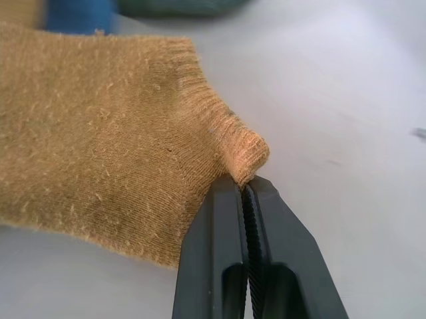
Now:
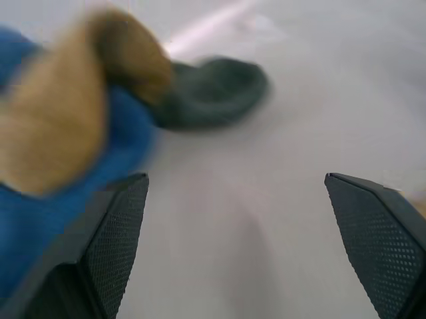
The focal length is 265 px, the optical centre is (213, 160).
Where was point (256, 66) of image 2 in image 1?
out of view
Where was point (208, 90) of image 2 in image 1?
out of view
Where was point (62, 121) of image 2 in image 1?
out of view
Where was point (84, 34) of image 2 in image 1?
out of view
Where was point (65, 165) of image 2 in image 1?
out of view
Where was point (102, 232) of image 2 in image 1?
on the gripper
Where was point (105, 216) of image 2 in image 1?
on the gripper
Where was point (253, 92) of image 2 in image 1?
out of view
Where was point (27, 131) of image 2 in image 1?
out of view
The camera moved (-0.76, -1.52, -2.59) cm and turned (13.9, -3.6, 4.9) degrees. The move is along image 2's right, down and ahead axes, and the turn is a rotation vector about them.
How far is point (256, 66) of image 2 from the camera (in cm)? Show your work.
In image 1: out of view, so can't triangulate
Estimated depth ≈ 20.4 cm
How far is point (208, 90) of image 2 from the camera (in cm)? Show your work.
In image 1: out of view, so can't triangulate
Estimated depth ≈ 18.6 cm
